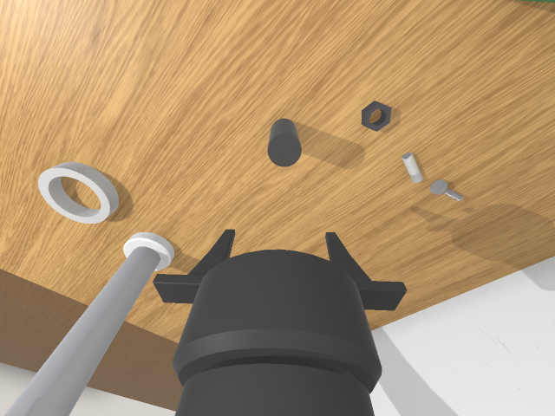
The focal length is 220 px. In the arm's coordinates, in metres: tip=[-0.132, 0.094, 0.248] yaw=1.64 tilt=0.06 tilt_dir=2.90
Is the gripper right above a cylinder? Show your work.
Cylinder: pixel (284, 143)
Where the gripper would land: (280, 149)
Gap right in the image ≈ 0.004 m
Gap up in the image ≈ 0.034 m
Image right, in the arm's axes = (cos(yaw), sin(yaw)) = (cos(1.64), sin(1.64)) = (-0.069, 0.998)
Image up, in the arm's axes = (-sin(yaw), cos(yaw)) = (-0.998, -0.069)
Move = gap right × image right + gap up × image up = 0.004 × (-0.069, 0.998) + 0.034 × (-0.998, -0.069) = (-0.034, 0.002) m
New position = tip + move = (-0.132, 0.094) + (-0.034, 0.002) = (-0.166, 0.096) m
Length of the move = √((-0.034)² + 0.002²) = 0.034 m
Lined up (within 0.02 m)? 0.034 ≥ 0.02, so no
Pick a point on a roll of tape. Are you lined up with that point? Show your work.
Roll of tape: pixel (69, 205)
Where the gripper would land: (280, 149)
Gap right in the image ≈ -0.358 m
Gap up in the image ≈ -0.100 m
Image right, in the arm's axes = (cos(yaw), sin(yaw)) = (cos(1.64), sin(1.64)) = (-0.069, 0.998)
Image up, in the arm's axes = (-sin(yaw), cos(yaw)) = (-0.998, -0.069)
Move = gap right × image right + gap up × image up = -0.358 × (-0.069, 0.998) + (-0.100) × (-0.998, -0.069) = (0.125, -0.350) m
New position = tip + move = (-0.132, 0.094) + (0.125, -0.350) = (-0.007, -0.256) m
Length of the move = √(0.125² + (-0.350)²) = 0.372 m
Lined up (within 0.02 m)? 0.372 ≥ 0.02, so no
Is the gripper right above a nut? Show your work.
Nut: pixel (381, 120)
Where the gripper would land: (280, 149)
Gap right in the image ≈ 0.136 m
Gap up in the image ≈ 0.046 m
Image right, in the arm's axes = (cos(yaw), sin(yaw)) = (cos(1.64), sin(1.64)) = (-0.069, 0.998)
Image up, in the arm's axes = (-sin(yaw), cos(yaw)) = (-0.998, -0.069)
Move = gap right × image right + gap up × image up = 0.136 × (-0.069, 0.998) + 0.046 × (-0.998, -0.069) = (-0.055, 0.133) m
New position = tip + move = (-0.132, 0.094) + (-0.055, 0.133) = (-0.187, 0.227) m
Length of the move = √((-0.055)² + 0.133²) = 0.144 m
Lined up (within 0.02 m)? 0.144 ≥ 0.02, so no
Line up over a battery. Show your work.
Battery: pixel (412, 167)
Where the gripper would land: (280, 149)
Gap right in the image ≈ 0.199 m
Gap up in the image ≈ -0.019 m
Image right, in the arm's axes = (cos(yaw), sin(yaw)) = (cos(1.64), sin(1.64)) = (-0.069, 0.998)
Image up, in the arm's axes = (-sin(yaw), cos(yaw)) = (-0.998, -0.069)
Move = gap right × image right + gap up × image up = 0.199 × (-0.069, 0.998) + (-0.019) × (-0.998, -0.069) = (0.005, 0.200) m
New position = tip + move = (-0.132, 0.094) + (0.005, 0.200) = (-0.127, 0.294) m
Length of the move = √(0.005² + 0.200²) = 0.200 m
Lined up before moving (within 0.02 m)? 0.200 ≥ 0.02, so no
